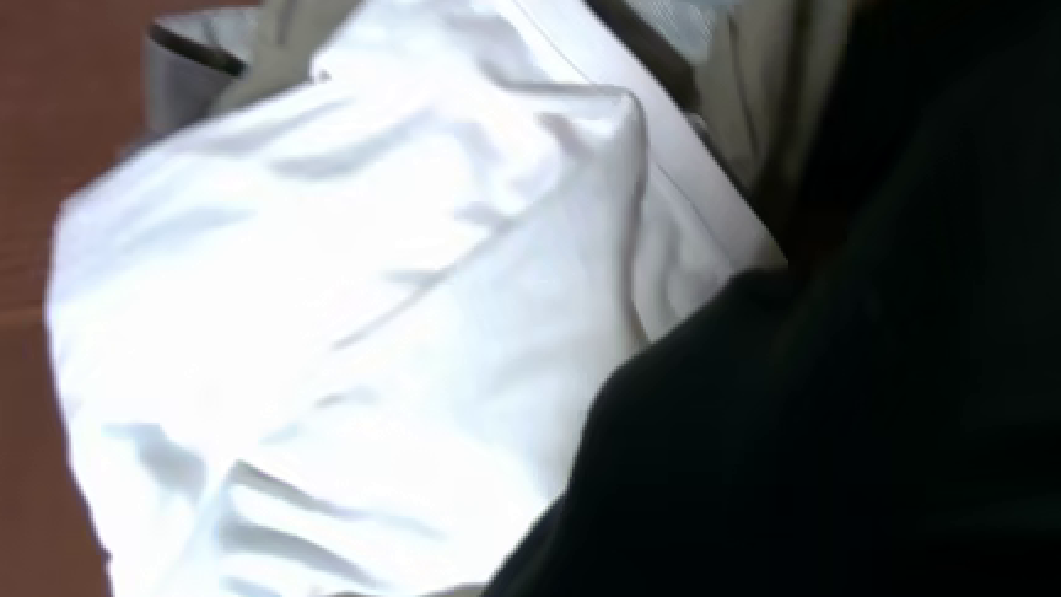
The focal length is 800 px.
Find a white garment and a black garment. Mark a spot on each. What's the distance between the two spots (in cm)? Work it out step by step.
White garment: pixel (369, 271), depth ≈ 26.4 cm
Black garment: pixel (968, 529), depth ≈ 26.3 cm
Offset in the image plane ≈ 21.6 cm
Depth offset = 26.4 - 26.3 = 0.1 cm
Straight-line distance = √(offset in the image plane² + depth offset²) = √(21.6² + 0.1²) = 21.6 cm
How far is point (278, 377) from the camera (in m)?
0.273
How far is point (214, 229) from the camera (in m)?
0.263
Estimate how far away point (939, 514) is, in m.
0.262
